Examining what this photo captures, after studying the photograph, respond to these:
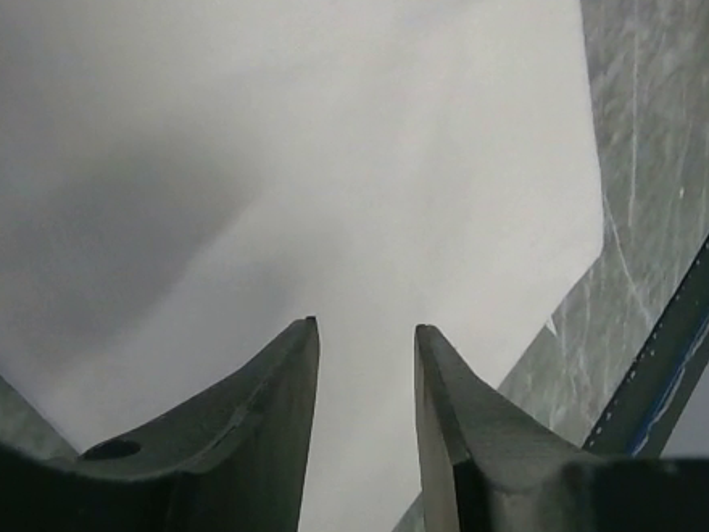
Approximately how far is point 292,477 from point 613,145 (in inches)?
12.26

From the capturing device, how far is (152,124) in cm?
17.4

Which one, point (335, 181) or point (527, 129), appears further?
point (527, 129)

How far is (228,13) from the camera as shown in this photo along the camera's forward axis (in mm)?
183

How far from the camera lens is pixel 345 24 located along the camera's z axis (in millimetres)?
211

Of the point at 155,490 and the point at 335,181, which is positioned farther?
the point at 335,181

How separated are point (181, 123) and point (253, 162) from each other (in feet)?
0.086

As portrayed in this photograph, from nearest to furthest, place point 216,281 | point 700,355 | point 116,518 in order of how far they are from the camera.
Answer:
point 116,518 → point 216,281 → point 700,355

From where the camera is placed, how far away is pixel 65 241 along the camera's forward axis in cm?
16.5

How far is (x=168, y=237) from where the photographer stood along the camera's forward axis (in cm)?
18.4

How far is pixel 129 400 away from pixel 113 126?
0.078m

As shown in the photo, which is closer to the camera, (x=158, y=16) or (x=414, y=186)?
(x=158, y=16)

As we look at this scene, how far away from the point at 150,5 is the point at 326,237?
9.1cm

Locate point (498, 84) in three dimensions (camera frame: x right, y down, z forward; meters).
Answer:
(0.063, -0.079, 0.272)

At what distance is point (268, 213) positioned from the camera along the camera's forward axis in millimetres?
205

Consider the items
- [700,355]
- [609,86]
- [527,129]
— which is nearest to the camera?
[527,129]

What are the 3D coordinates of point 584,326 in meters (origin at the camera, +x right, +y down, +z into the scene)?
(0.139, 0.037, 0.375)

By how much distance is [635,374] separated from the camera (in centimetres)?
44.4

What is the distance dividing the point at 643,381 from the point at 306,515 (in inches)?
12.38

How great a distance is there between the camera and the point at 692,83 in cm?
41.7

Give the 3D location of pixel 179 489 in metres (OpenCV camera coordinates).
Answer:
(-0.015, 0.019, 0.055)

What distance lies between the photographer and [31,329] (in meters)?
0.164

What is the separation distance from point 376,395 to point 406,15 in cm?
14.7
